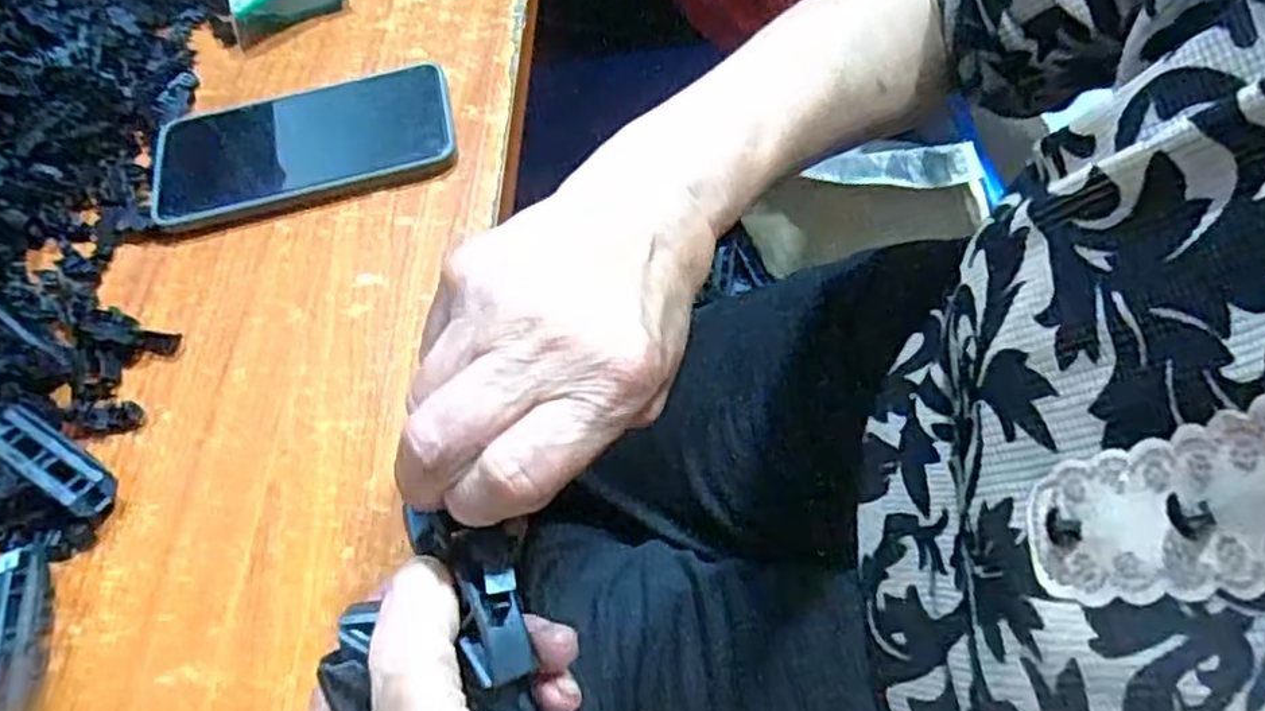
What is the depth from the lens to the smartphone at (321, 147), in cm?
44.6
